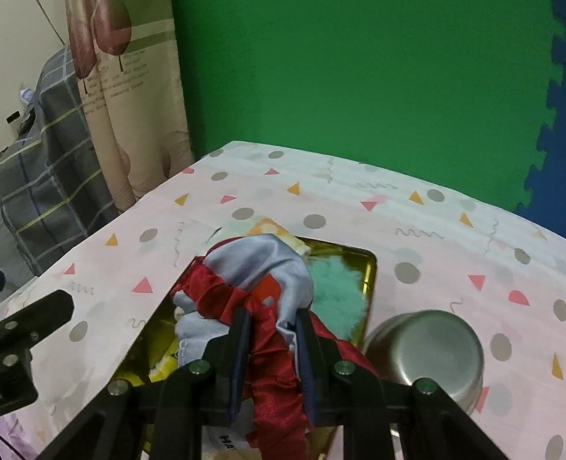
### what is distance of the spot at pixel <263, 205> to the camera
Close to 403 mm.

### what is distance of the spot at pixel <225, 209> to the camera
Close to 404 mm.

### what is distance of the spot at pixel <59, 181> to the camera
Close to 535 mm.

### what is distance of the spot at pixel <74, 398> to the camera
Close to 180 mm.

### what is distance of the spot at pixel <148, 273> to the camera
Close to 314 mm.

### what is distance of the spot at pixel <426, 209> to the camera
Close to 361 mm.

